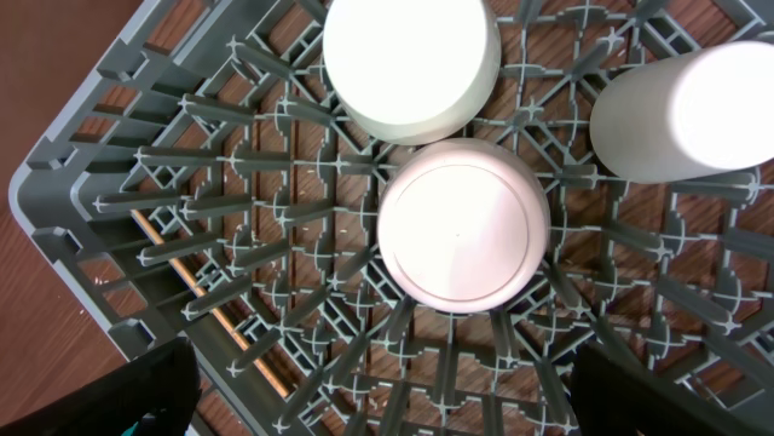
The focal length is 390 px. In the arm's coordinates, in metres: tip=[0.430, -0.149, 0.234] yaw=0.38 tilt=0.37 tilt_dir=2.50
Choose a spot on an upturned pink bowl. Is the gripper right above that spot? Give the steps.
Upturned pink bowl: pixel (461, 224)
Where the gripper would land: (431, 246)
Offset right in the image ≈ 0.016 m
Offset up in the image ≈ 0.014 m
Image right, in the arm's axes = (cos(yaw), sin(yaw)) = (cos(0.38), sin(0.38)) = (0.929, 0.371)
Image up, in the arm's axes = (-sin(yaw), cos(yaw)) = (-0.371, 0.929)
Move = offset right × image right + offset up × image up = 0.016 × (0.929, 0.371) + 0.014 × (-0.371, 0.929) = (0.010, 0.019) m
New position = tip + move = (0.430, -0.149) + (0.010, 0.019) = (0.440, -0.130) m
Length of the move = √(0.010² + 0.019²) = 0.021 m
Lined up (within 0.02 m)? 0.021 ≥ 0.02, so no
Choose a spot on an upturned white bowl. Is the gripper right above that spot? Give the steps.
Upturned white bowl: pixel (411, 61)
Where the gripper would land: (431, 246)
Offset right in the image ≈ -0.014 m
Offset up in the image ≈ 0.108 m
Image right, in the arm's axes = (cos(yaw), sin(yaw)) = (cos(0.38), sin(0.38)) = (0.929, 0.371)
Image up, in the arm's axes = (-sin(yaw), cos(yaw)) = (-0.371, 0.929)
Move = offset right × image right + offset up × image up = -0.014 × (0.929, 0.371) + 0.108 × (-0.371, 0.929) = (-0.053, 0.095) m
New position = tip + move = (0.430, -0.149) + (-0.053, 0.095) = (0.377, -0.054) m
Length of the move = √((-0.053)² + 0.095²) = 0.109 m
Lined up (within 0.02 m)? 0.109 ≥ 0.02, so no
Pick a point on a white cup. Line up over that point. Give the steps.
White cup: pixel (683, 109)
Where the gripper would land: (431, 246)
Offset right in the image ≈ 0.117 m
Offset up in the image ≈ 0.074 m
Image right, in the arm's axes = (cos(yaw), sin(yaw)) = (cos(0.38), sin(0.38)) = (0.929, 0.371)
Image up, in the arm's axes = (-sin(yaw), cos(yaw)) = (-0.371, 0.929)
Move = offset right × image right + offset up × image up = 0.117 × (0.929, 0.371) + 0.074 × (-0.371, 0.929) = (0.081, 0.112) m
New position = tip + move = (0.430, -0.149) + (0.081, 0.112) = (0.511, -0.037) m
Length of the move = √(0.081² + 0.112²) = 0.138 m
Lined up to begin with (within 0.02 m)? 0.138 ≥ 0.02, so no
